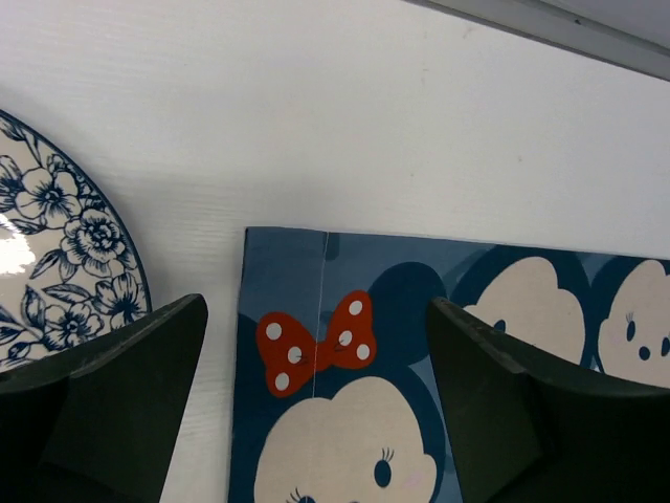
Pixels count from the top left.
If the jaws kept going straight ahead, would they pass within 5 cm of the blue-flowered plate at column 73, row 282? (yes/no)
No

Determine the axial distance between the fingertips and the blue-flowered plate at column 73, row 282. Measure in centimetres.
About 3.0 cm

